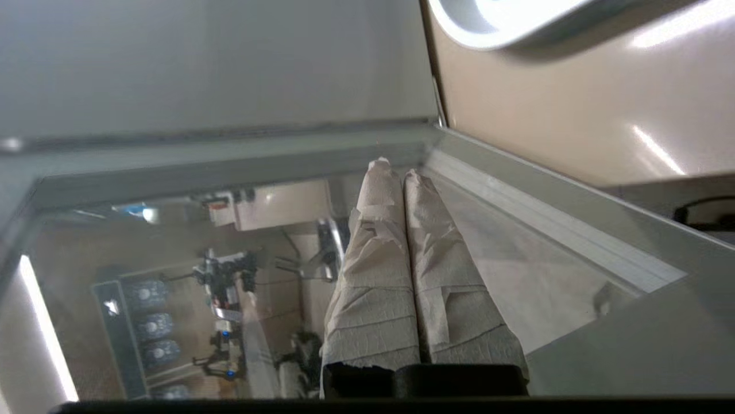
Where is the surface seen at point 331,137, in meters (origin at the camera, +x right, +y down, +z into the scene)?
(-0.044, -0.083, 0.425)

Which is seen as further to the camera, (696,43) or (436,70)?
(436,70)

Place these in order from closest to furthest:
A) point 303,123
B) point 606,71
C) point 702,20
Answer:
point 702,20
point 606,71
point 303,123

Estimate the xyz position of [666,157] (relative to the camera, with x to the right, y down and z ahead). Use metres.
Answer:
(0.218, -0.040, 0.277)

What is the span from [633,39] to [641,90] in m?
0.039

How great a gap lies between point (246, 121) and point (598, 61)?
1.039 feet

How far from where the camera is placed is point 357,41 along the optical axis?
0.434 m

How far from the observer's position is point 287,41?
398mm

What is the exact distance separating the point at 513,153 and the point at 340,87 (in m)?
0.206

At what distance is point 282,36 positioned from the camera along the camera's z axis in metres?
0.395

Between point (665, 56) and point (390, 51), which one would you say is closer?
point (665, 56)

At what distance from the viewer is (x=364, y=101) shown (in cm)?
44.4

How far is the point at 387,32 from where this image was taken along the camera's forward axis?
44.8 centimetres

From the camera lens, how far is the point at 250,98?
36.9 cm

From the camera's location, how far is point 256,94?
37.4 cm

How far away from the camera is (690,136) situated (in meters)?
0.262

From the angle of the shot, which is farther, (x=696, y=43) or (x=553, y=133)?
(x=553, y=133)

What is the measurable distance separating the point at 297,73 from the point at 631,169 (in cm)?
32.7

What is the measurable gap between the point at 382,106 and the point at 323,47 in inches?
3.71

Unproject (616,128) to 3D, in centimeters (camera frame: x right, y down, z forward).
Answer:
(19.9, -6.7, 30.4)

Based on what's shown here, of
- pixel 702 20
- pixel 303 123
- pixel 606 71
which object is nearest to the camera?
pixel 702 20

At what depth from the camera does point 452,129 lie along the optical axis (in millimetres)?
483
